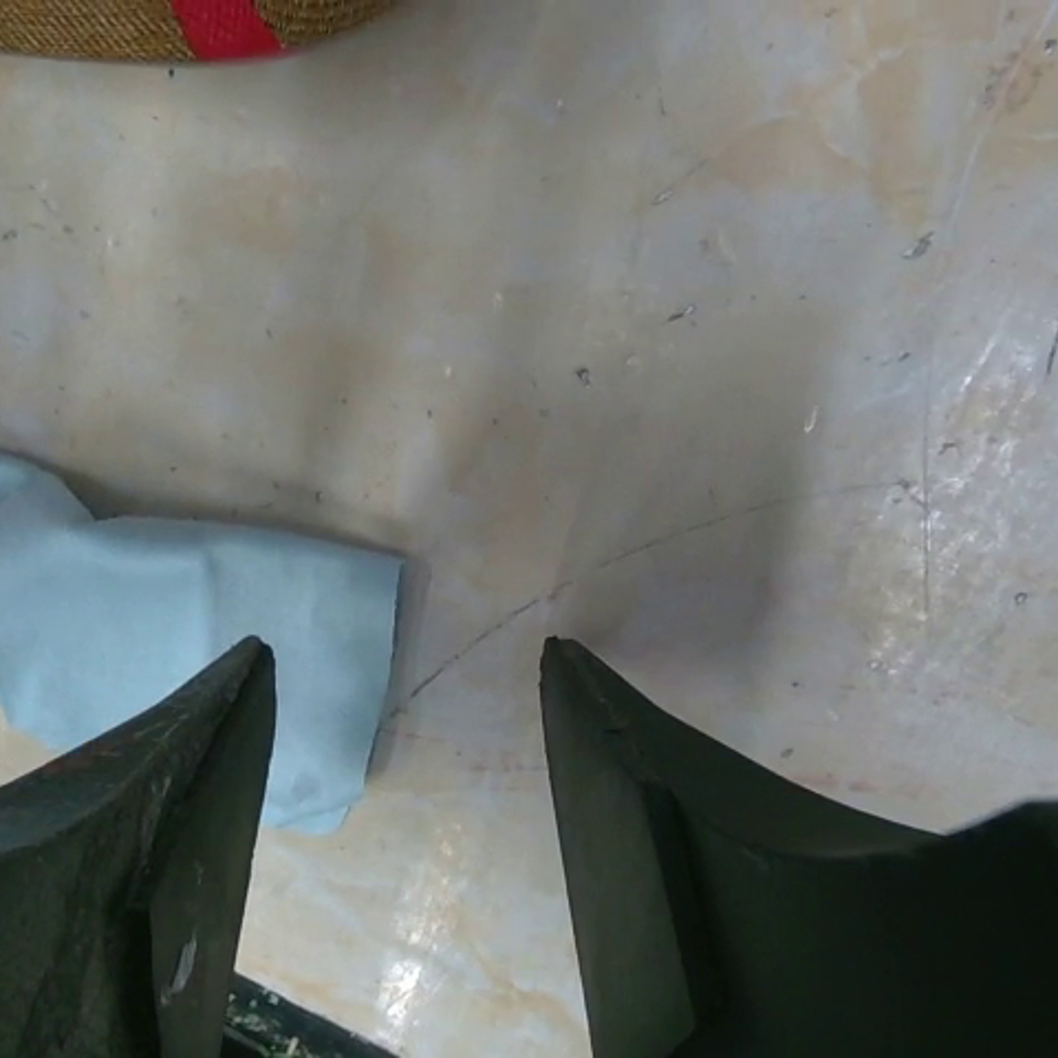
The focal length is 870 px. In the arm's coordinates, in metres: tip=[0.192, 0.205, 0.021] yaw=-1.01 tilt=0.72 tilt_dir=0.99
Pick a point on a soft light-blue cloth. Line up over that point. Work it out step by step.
Soft light-blue cloth: pixel (29, 605)
Where the gripper would land: (437, 629)
Error right in the image ≈ -0.086 m
Error up in the image ≈ -0.002 m
Image right, in the arm's axes = (cos(yaw), sin(yaw)) = (cos(-1.01), sin(-1.01)) = (0.532, -0.847)
Image up, in the arm's axes = (-sin(yaw), cos(yaw)) = (0.847, 0.532)
Move = error right · image right + error up · image up = -0.086 · (0.532, -0.847) + (-0.002) · (0.847, 0.532) = (-0.047, 0.072) m
Goal = tip + move = (0.192, 0.205) + (-0.047, 0.072) = (0.145, 0.277) m
Distance to move = √((-0.047)² + 0.072²) = 0.086 m
Lined up before the move (within 0.02 m)? 0.086 ≥ 0.02, so no
